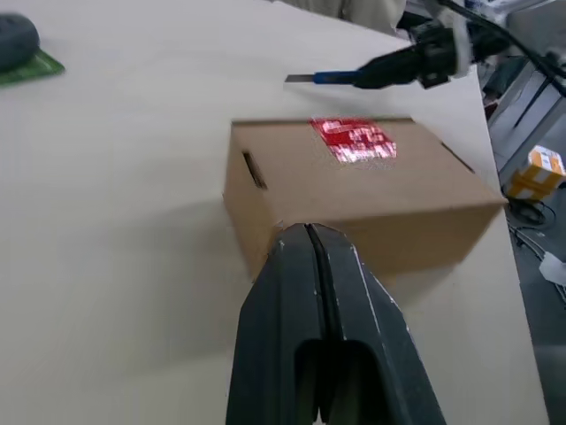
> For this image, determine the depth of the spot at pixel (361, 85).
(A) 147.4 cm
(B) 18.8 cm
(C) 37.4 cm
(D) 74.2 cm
C
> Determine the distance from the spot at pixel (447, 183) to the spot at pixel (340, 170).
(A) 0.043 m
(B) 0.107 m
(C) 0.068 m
C
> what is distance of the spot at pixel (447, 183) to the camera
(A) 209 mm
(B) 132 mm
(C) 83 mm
A
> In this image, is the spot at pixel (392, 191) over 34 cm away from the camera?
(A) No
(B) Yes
A
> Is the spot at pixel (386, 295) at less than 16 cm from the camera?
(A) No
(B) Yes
B
